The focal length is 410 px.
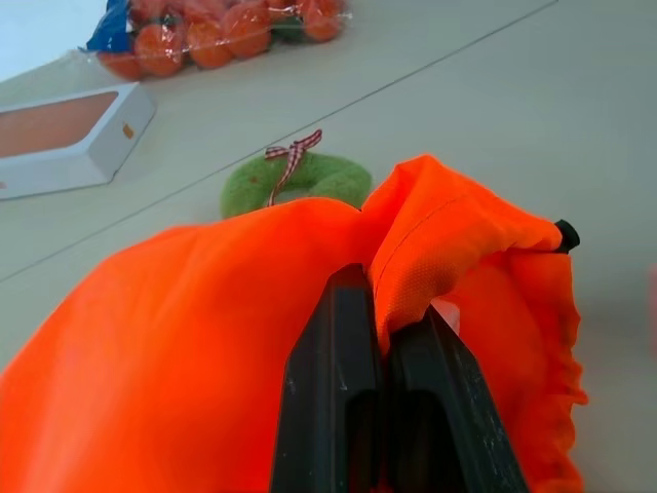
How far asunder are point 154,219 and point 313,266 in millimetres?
168

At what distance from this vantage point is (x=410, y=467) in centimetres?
6.3

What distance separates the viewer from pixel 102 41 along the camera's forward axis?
14.40 inches

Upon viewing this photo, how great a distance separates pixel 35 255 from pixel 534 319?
0.27 meters

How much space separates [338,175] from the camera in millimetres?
199

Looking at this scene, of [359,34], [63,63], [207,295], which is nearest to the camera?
[207,295]

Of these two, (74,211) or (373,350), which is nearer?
(373,350)

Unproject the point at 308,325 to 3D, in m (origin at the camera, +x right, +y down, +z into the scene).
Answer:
(-0.003, 0.013, 0.070)

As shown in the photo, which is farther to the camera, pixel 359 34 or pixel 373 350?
pixel 359 34

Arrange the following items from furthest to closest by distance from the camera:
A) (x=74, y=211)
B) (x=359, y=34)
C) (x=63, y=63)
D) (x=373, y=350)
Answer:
(x=63, y=63)
(x=359, y=34)
(x=74, y=211)
(x=373, y=350)

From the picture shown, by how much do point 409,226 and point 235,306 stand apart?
48 millimetres

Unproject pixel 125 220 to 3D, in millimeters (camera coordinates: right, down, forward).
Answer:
(-122, -16, 246)

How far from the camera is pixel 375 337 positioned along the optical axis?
0.215 ft

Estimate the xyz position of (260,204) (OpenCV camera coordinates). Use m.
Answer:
(-0.033, -0.021, 0.204)

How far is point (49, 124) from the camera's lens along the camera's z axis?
310mm

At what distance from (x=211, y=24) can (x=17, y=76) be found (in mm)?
307

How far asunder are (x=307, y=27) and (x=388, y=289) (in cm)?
33.4

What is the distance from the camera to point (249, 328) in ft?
0.32

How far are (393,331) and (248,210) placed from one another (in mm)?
146

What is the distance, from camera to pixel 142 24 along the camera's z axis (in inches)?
14.52

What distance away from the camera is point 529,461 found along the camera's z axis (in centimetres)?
10.0

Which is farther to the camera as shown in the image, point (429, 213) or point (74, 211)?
point (74, 211)

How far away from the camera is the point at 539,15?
0.984ft
